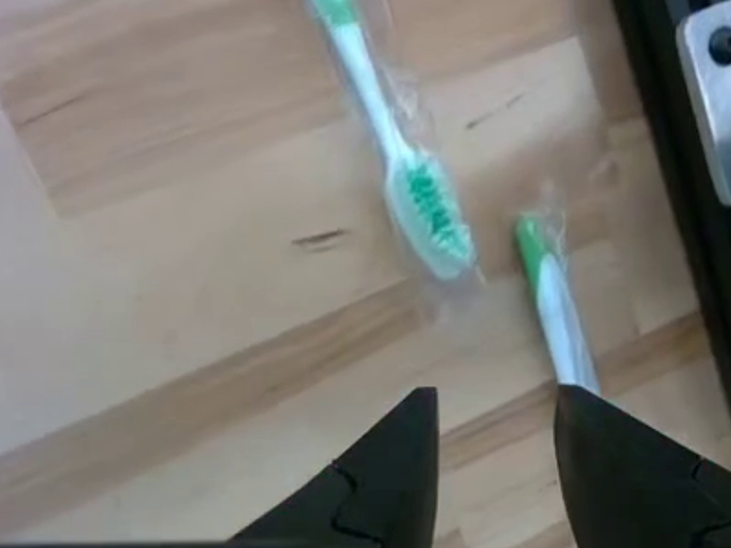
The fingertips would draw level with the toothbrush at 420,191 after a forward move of 6.1 centimeters.
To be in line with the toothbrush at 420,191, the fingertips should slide 1.9 centimeters to the left.
